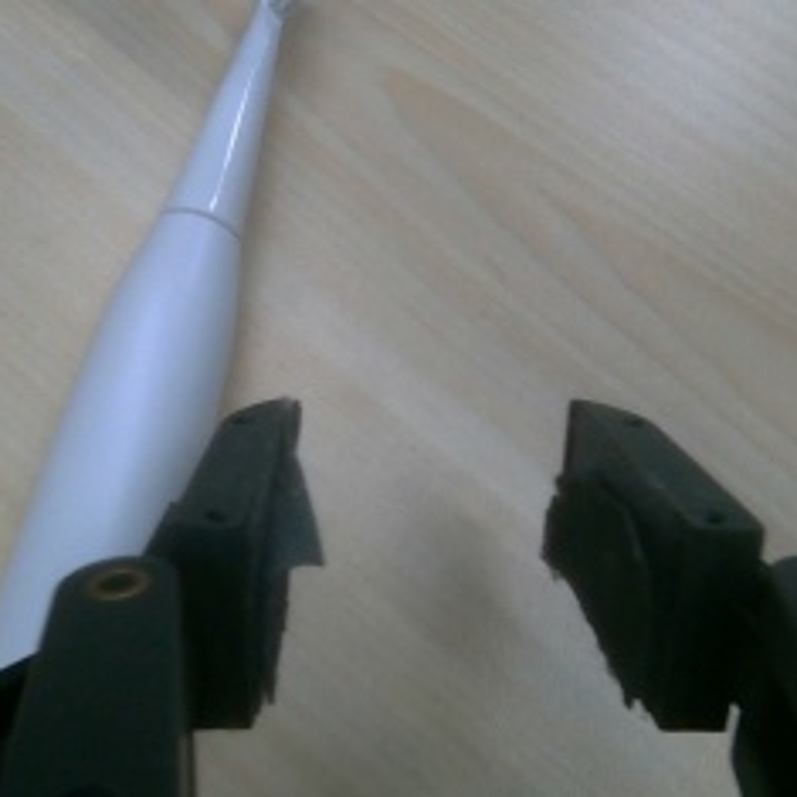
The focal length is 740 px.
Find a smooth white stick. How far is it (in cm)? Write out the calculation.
Pixel: (140, 415)
Edges: (99, 327), (224, 378)
Span in pixels = sqrt((224 - 99)^2 + (378 - 327)^2) = 135 px
True span: about 2.5 cm
Depth = focal length * true span / span in pixels = 740 * 2.5 / 135 = 13.7 cm
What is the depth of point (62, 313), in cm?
14.7
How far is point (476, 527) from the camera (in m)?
0.141
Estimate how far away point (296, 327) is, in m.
0.151
